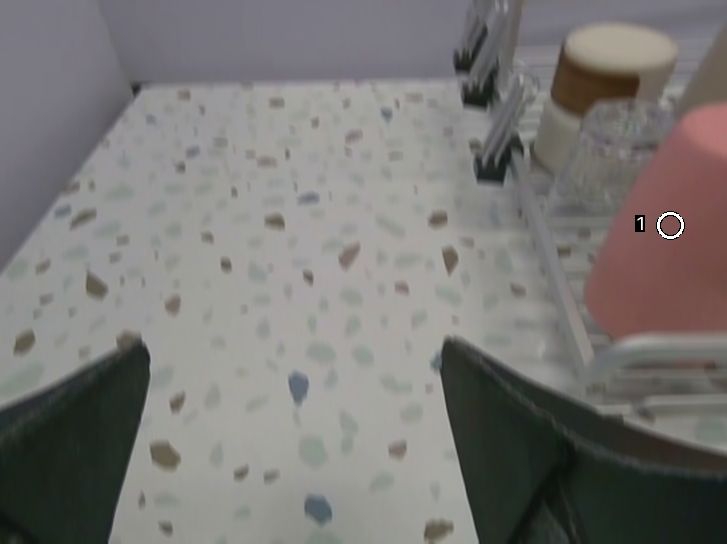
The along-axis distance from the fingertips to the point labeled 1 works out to 3.1 inches.
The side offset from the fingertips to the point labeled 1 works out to 6.1 inches right.
